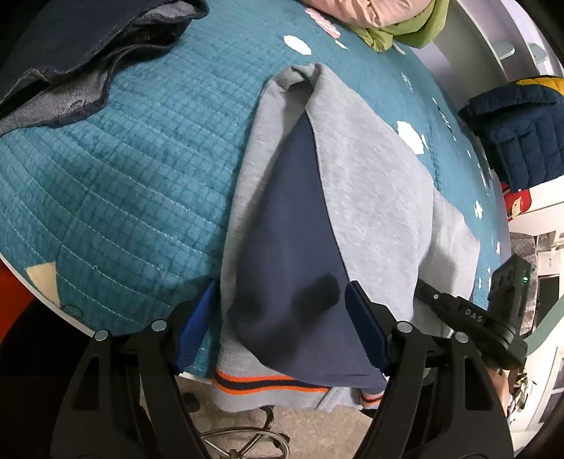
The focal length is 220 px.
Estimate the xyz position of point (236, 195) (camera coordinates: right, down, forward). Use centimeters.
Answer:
(-2.7, -1.9, 12.8)

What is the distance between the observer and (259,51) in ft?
0.560

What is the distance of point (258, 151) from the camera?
0.139 metres

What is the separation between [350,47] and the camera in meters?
0.284

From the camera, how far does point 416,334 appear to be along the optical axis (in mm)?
65

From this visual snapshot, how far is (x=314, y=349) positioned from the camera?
0.377ft

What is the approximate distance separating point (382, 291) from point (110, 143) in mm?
224

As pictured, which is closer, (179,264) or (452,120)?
(179,264)

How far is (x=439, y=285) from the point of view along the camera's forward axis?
8.63 inches

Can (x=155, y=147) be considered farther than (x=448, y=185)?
No

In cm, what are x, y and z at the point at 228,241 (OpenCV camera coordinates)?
(-3.0, 0.8, 12.2)

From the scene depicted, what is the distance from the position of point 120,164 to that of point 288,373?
0.524ft

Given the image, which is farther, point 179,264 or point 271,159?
point 271,159

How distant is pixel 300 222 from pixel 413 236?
0.124m

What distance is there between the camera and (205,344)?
10.9 cm

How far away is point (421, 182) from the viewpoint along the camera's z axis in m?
0.197

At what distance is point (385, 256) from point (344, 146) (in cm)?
9.2
